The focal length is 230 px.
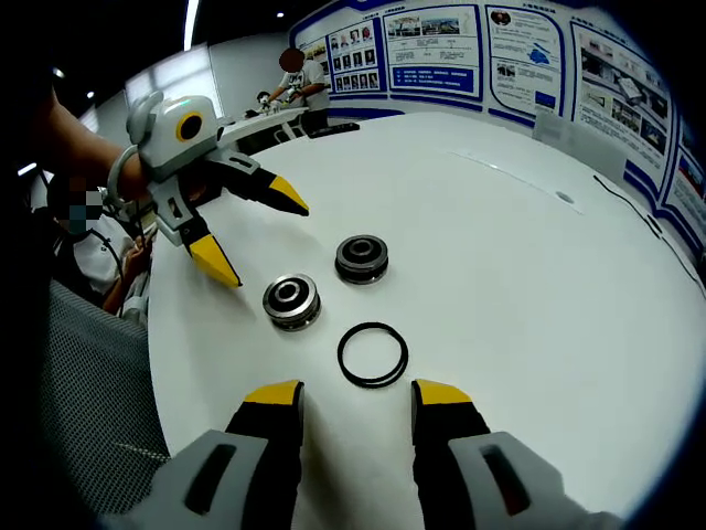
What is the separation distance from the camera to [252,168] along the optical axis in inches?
7.75

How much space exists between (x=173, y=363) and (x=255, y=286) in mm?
107

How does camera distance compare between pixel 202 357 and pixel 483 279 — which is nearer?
pixel 202 357

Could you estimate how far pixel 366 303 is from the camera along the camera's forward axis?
175 millimetres

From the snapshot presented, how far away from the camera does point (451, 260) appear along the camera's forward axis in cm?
19.8

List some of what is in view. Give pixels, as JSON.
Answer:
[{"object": "loose black rubber ring", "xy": [373, 356]}]

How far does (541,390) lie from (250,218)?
0.358m

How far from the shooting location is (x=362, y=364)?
140 mm

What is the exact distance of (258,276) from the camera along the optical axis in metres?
0.205

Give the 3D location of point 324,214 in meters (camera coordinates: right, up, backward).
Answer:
(-0.038, 0.068, -0.267)

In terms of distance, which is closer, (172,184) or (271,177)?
(172,184)

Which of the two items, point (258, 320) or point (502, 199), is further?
point (502, 199)

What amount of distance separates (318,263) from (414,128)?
0.600 metres

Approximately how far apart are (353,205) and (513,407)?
0.852 ft

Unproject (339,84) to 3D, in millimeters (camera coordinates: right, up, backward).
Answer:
(-274, 2829, -2666)

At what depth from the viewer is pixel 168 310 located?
0.602ft

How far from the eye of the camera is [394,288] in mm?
181

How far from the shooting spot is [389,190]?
29.7 centimetres
